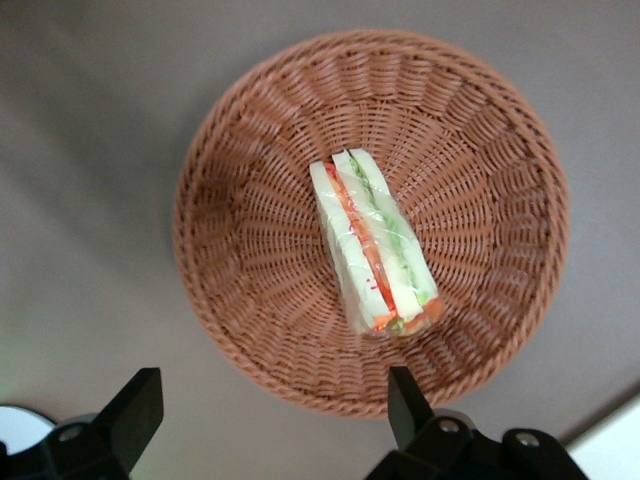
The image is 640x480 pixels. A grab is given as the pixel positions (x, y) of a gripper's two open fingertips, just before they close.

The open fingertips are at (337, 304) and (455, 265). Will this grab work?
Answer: Yes

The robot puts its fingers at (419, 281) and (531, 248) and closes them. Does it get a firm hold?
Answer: No

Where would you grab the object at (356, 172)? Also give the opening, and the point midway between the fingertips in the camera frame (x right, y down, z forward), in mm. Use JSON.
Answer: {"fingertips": [[341, 282], [434, 253]], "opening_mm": 59, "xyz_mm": [39, 14, 238]}

